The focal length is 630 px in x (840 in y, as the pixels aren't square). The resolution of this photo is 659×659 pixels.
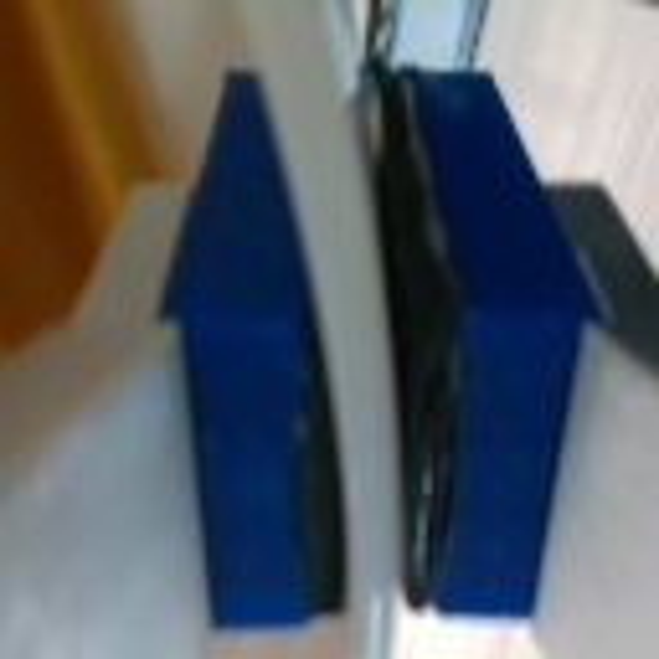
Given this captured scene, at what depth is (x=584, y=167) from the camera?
33.6cm

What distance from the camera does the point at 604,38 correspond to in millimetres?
314

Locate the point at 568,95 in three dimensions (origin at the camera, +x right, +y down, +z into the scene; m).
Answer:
(0.121, -0.088, 0.325)

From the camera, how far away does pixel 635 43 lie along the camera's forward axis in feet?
1.031

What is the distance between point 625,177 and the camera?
0.336 meters

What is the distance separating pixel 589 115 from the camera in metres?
0.328

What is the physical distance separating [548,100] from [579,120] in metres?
0.018

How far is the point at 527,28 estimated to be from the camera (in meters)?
0.314

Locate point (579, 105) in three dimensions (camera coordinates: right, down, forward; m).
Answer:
(0.126, -0.085, 0.326)

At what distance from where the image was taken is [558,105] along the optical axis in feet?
1.071

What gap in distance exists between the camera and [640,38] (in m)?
0.313

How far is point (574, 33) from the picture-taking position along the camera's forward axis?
31.4cm

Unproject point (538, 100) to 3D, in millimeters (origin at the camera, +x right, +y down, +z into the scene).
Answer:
(106, -87, 327)
